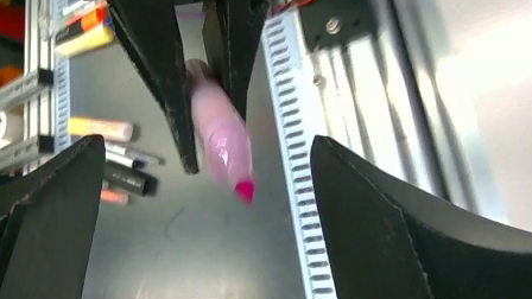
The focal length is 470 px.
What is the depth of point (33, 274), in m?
0.088
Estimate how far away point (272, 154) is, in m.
0.470
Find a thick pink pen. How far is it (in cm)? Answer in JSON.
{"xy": [220, 126], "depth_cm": 15.7}
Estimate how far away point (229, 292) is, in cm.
46.8
